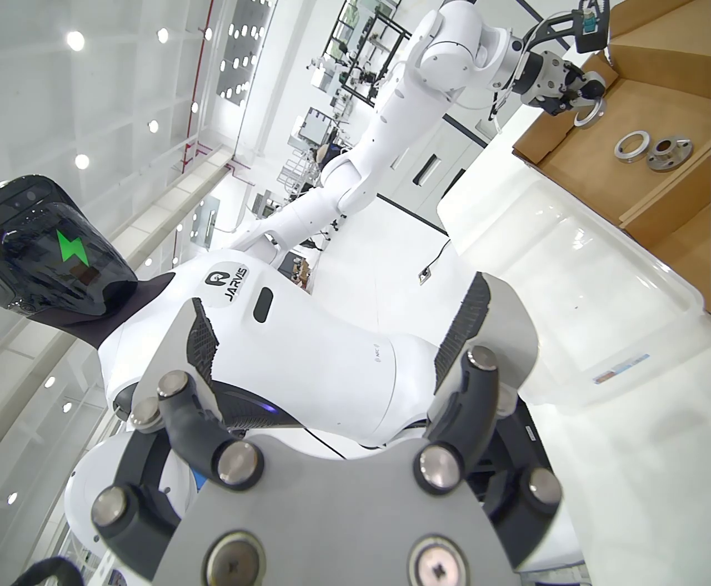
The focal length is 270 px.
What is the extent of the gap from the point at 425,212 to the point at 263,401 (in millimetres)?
965

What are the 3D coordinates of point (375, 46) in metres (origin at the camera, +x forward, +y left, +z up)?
(3.454, -0.469, 3.236)

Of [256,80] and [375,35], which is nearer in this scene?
[375,35]

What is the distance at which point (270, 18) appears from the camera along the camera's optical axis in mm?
3760

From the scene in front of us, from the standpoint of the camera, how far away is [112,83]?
119.37 inches

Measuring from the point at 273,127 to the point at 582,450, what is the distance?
5.18m

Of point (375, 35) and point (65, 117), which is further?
point (375, 35)

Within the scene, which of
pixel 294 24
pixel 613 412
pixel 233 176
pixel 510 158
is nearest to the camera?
pixel 613 412

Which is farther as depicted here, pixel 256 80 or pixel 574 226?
pixel 256 80

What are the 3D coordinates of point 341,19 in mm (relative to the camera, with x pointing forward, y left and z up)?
(3704, -6, 3913)

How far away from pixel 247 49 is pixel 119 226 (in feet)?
11.06

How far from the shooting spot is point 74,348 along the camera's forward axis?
3258 millimetres

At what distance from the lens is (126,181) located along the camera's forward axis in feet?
12.34

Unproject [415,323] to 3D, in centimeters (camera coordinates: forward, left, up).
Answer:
(196.7, -54.1, -28.8)

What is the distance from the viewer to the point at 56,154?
277.7cm

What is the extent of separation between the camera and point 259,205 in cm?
493.4

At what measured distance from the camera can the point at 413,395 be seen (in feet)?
1.53

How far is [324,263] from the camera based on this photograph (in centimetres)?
472.1

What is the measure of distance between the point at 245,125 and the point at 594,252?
17.055 ft

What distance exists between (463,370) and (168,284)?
0.45 m

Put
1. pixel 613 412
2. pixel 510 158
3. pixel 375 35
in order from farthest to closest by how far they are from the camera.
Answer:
pixel 375 35
pixel 510 158
pixel 613 412

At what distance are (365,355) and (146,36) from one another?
495.7 centimetres

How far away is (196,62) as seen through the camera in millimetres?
4085
